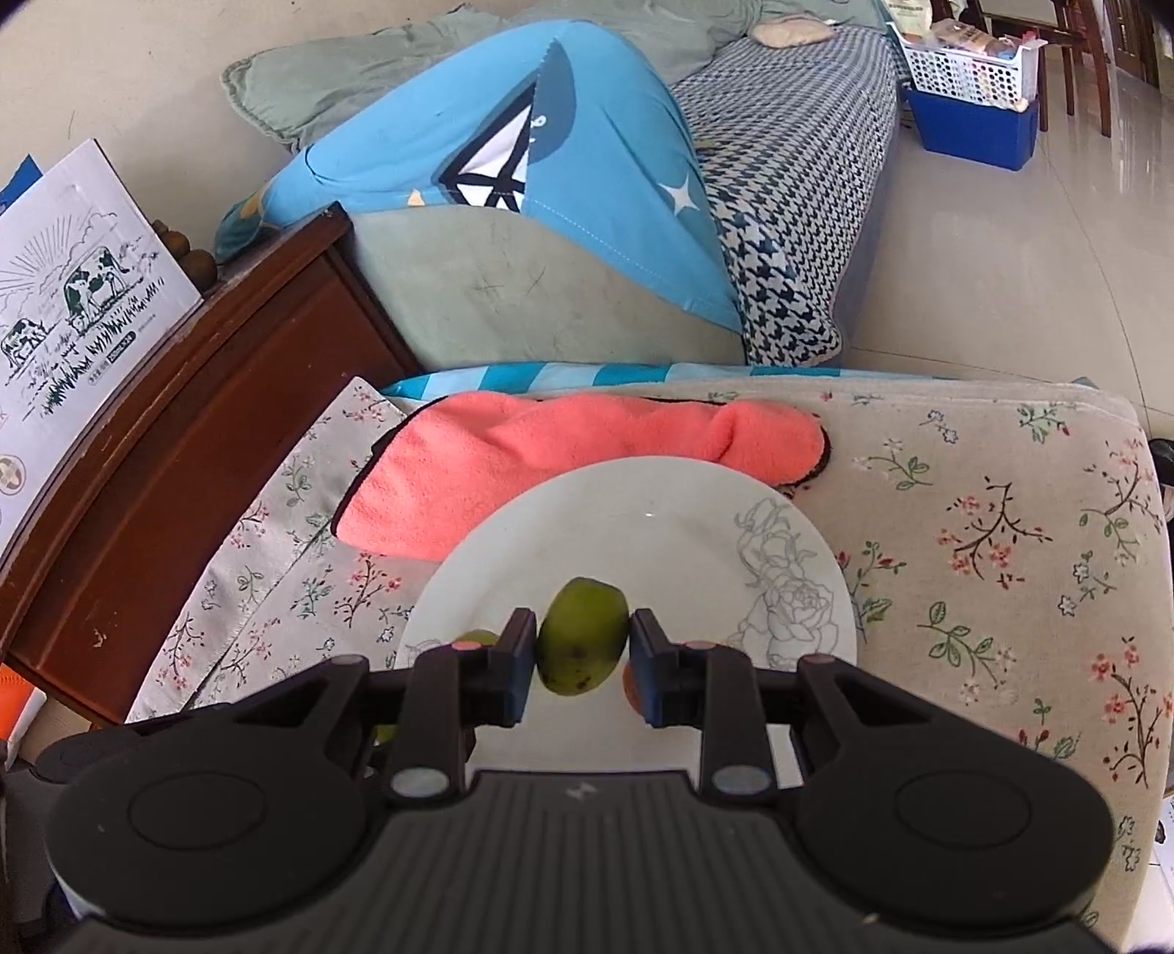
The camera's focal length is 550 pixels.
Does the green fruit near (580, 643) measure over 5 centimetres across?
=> Nope
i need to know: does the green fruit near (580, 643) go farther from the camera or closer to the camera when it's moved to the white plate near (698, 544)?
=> farther
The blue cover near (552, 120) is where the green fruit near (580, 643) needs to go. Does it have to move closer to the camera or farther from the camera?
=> farther
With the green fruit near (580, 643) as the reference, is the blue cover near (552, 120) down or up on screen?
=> up
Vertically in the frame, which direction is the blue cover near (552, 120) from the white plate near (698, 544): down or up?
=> up
